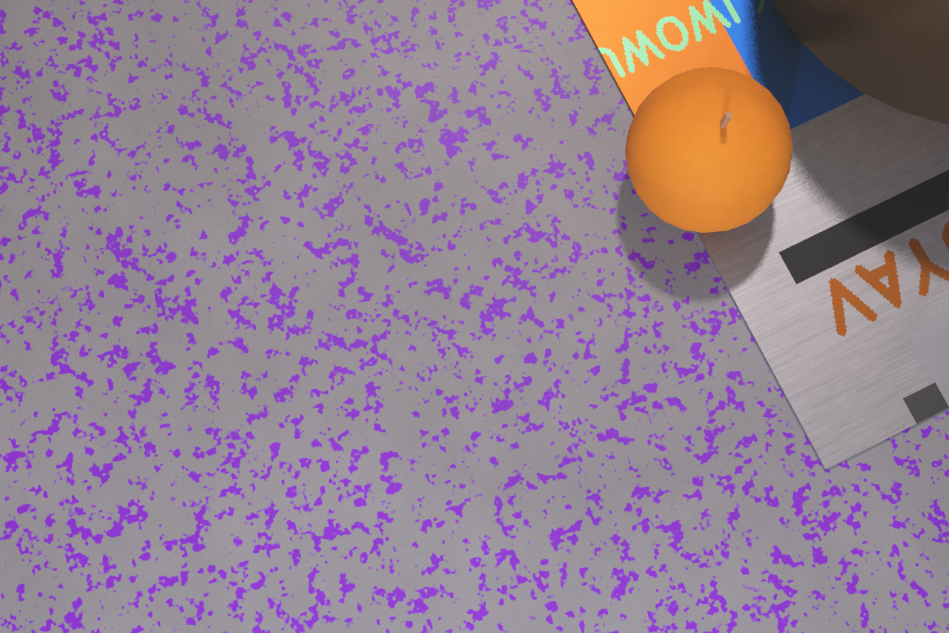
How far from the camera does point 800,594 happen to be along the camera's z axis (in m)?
0.46

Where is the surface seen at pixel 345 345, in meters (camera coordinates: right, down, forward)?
(-0.051, 0.012, 0.479)

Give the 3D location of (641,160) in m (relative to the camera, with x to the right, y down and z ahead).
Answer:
(0.062, -0.058, 0.448)

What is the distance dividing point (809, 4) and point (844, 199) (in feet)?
0.26

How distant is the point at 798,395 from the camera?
473 millimetres

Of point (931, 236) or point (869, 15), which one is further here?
point (931, 236)

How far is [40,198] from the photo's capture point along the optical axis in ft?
1.61

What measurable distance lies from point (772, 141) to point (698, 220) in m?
0.04

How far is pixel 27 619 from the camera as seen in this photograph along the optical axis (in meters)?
0.46

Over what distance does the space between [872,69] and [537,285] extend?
0.16 meters

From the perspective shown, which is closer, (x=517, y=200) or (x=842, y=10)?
(x=842, y=10)

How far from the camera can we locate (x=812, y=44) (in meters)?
0.49

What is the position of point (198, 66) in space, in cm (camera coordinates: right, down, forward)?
(-11.4, -10.4, 50.1)

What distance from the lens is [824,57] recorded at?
49.4cm

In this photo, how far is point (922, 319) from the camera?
478mm

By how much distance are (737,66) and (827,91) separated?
0.125 ft

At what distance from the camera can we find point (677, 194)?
44.2cm

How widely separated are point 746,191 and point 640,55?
0.302 ft

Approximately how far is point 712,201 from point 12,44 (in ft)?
0.96

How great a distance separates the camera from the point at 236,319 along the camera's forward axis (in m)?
0.48
